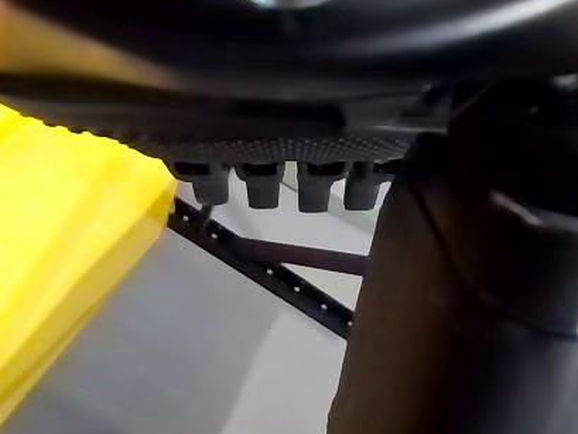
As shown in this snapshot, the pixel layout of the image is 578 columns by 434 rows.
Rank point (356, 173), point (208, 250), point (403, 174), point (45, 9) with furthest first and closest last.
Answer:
1. point (208, 250)
2. point (356, 173)
3. point (403, 174)
4. point (45, 9)

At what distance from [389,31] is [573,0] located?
0.059 feet

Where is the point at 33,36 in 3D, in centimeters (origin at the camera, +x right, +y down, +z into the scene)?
(-2.7, -1.9, 4.6)

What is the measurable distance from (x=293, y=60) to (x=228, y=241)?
0.586m

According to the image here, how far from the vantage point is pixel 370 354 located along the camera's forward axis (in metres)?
0.066

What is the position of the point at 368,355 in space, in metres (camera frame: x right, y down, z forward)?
(0.013, 0.022, 0.067)

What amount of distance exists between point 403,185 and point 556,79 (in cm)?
2.3

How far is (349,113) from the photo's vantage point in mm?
56

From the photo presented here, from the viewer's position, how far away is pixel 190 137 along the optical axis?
6.6cm

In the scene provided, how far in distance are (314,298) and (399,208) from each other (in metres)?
0.574

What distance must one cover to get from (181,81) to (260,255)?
582 mm

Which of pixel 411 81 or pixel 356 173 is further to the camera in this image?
pixel 356 173

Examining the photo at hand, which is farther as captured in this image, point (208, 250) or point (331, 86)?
point (208, 250)

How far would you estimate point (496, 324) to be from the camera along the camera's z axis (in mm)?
47

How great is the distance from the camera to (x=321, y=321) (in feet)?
2.054

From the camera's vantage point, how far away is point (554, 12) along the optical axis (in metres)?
0.043

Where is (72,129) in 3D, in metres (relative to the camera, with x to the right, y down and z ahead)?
(-0.033, -0.013, 0.065)

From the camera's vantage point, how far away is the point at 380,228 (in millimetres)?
70

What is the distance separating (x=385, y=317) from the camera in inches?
2.49

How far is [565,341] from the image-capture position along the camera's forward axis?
0.045m

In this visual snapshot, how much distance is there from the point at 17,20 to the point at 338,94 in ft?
0.116

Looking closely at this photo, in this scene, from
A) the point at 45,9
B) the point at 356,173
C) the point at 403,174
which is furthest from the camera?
the point at 356,173

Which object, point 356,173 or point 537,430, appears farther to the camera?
point 356,173
